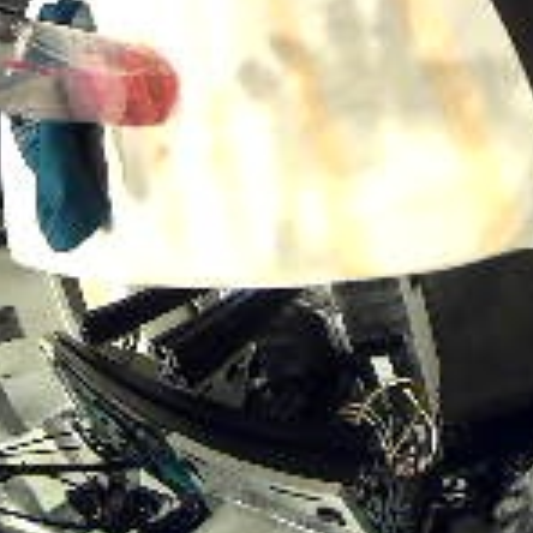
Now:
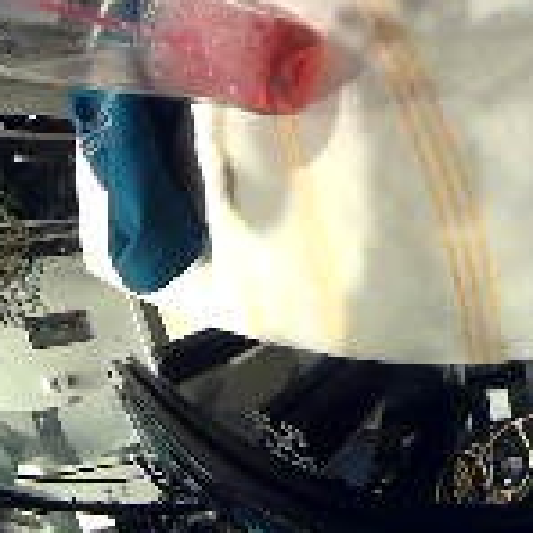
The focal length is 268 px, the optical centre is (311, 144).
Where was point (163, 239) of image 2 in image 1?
[77, 211]
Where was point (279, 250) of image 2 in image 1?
[154, 214]
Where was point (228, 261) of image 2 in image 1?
[125, 226]
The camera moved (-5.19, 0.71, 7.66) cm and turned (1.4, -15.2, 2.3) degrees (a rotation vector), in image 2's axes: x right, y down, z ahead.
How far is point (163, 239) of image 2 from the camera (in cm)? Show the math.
Same point in image 1: (77, 211)
Lens distortion: too large to triangulate
Depth ≈ 15.7 cm
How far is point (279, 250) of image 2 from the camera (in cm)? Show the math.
Same point in image 1: (154, 214)
Lens distortion: too large to triangulate
Depth ≈ 14.3 cm
